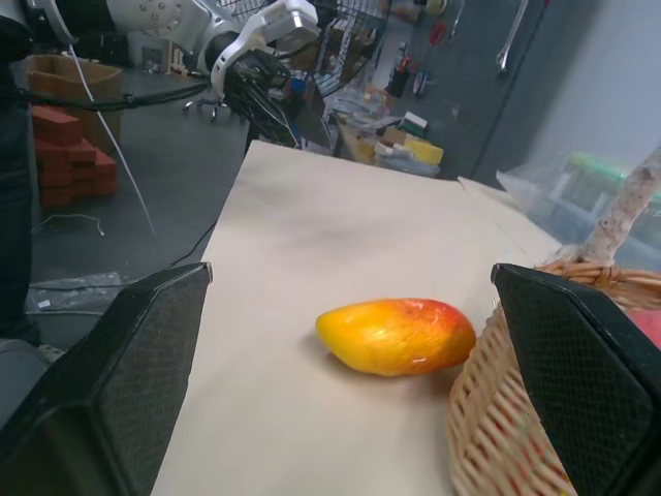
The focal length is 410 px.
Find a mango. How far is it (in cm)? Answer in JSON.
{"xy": [400, 336], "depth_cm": 25.6}
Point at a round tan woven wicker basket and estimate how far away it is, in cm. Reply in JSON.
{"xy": [503, 455], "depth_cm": 18.7}
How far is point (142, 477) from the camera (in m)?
0.06
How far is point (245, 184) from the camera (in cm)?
55.3
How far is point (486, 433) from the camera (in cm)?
19.9
